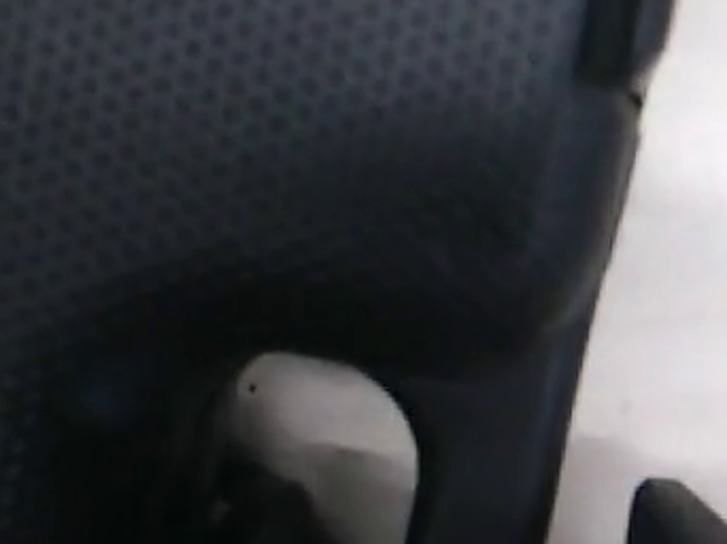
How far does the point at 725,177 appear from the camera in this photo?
0.433 ft

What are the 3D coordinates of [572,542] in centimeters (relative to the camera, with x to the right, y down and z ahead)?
(2.7, 3.6, 13.5)

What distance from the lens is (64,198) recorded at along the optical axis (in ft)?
0.311

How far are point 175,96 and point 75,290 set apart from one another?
19 millimetres

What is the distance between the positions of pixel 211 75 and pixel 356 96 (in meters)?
0.013

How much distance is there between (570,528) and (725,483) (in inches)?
0.82

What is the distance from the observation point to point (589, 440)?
134 mm

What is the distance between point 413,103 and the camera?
0.298ft

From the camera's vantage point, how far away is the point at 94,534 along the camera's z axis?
0.101 meters

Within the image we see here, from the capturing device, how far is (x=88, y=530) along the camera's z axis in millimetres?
101

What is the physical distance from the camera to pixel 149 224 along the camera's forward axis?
0.309 feet

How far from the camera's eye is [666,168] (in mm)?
133

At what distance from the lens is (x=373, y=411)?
0.446 feet

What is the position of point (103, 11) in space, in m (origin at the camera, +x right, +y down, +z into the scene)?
(-0.022, -0.022, 0.094)

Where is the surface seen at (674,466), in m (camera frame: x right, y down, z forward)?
(0.040, 0.025, 0.133)

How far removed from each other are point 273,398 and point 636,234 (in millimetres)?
52
